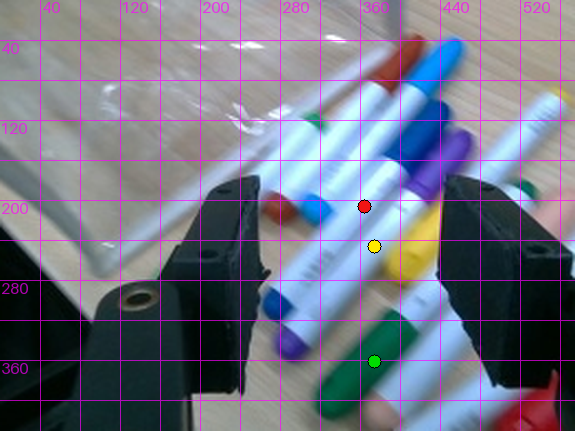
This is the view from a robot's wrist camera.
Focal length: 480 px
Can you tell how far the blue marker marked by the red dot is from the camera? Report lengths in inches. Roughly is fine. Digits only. 8
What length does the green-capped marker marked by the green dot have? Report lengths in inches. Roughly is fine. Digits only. 2
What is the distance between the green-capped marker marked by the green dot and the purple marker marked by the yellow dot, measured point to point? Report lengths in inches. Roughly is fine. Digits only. 2
